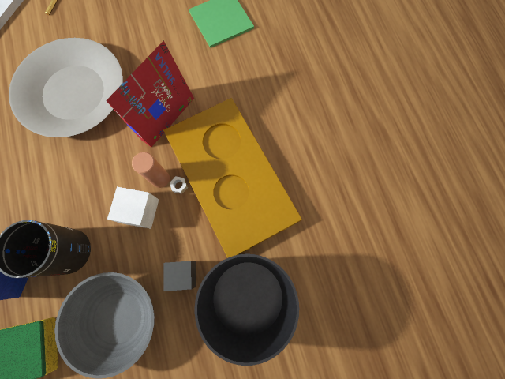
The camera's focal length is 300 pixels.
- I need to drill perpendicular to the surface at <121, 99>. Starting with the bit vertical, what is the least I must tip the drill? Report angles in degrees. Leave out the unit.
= 79
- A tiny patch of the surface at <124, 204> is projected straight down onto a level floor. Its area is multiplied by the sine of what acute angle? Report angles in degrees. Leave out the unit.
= 90
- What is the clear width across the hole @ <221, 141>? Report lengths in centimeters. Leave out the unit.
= 5.0
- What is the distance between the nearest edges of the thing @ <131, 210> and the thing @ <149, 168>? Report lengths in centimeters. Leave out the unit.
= 1.5
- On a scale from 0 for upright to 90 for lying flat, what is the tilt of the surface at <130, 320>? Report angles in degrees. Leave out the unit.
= 90
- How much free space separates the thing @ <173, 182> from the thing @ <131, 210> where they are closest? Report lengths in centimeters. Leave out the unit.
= 2.1
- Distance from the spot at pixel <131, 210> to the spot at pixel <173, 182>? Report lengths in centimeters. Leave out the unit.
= 6.4
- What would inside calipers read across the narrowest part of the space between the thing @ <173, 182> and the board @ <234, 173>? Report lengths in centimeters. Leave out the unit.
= 0.4
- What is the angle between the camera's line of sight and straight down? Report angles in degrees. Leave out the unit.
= 14
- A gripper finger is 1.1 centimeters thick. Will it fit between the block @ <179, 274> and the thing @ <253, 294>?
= Yes.
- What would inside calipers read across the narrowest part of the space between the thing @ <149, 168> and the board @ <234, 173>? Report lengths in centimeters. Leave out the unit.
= 2.0
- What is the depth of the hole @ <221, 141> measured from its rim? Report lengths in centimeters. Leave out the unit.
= 0.5
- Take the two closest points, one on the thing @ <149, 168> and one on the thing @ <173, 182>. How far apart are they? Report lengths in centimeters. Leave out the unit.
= 0.5
